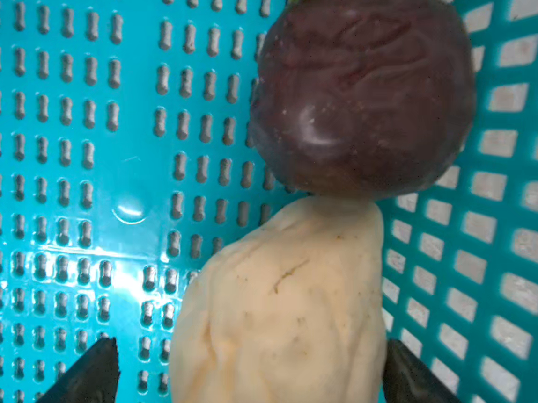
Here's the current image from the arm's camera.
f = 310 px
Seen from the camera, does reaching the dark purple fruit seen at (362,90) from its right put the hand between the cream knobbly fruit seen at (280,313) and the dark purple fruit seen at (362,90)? no
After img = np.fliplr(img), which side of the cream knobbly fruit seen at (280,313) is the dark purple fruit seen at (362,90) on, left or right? left
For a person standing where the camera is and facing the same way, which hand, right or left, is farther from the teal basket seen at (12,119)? right
